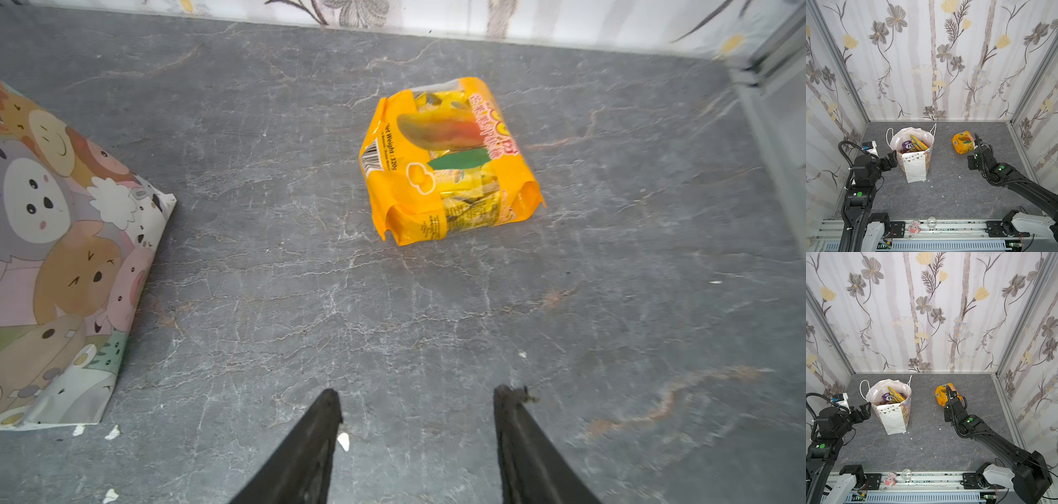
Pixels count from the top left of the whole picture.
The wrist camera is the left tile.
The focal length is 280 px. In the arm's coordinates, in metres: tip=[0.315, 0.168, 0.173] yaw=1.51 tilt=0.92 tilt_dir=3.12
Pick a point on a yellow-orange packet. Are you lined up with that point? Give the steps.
Yellow-orange packet: at (449, 161)
Where the gripper would land if it went straight down: (420, 395)
Gap right in the image: about 0.031 m
Gap up in the image: about 0.178 m
Image right, in the arm's axes = (cos(yaw), sin(yaw)) = (cos(1.51), sin(1.51)) = (0.061, 0.998)
Image up, in the arm's axes = (-sin(yaw), cos(yaw)) = (-0.998, 0.061)
Move = gap right * image right + gap up * image up = 0.031 * (0.061, 0.998) + 0.178 * (-0.998, 0.061) = (-0.176, 0.042) m
Target = tip + move = (0.315, 0.168) + (-0.176, 0.042) = (0.139, 0.210) m
Distance to move = sqrt((-0.176)^2 + 0.042^2) = 0.181 m
Lined up (within 0.02 m)? 0.181 >= 0.02, so no
